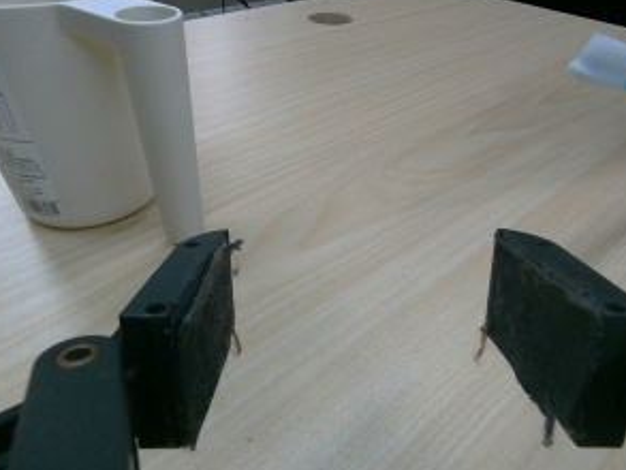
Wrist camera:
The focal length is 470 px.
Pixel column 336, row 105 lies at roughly 13.0 inches from the camera.
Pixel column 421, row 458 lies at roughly 5.5 inches from the camera.
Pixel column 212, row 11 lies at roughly 68.2 inches from the camera.
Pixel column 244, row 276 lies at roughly 7.8 inches from the camera.
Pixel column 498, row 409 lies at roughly 6.0 inches from the camera.
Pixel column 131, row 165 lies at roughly 8.3 inches from the camera.
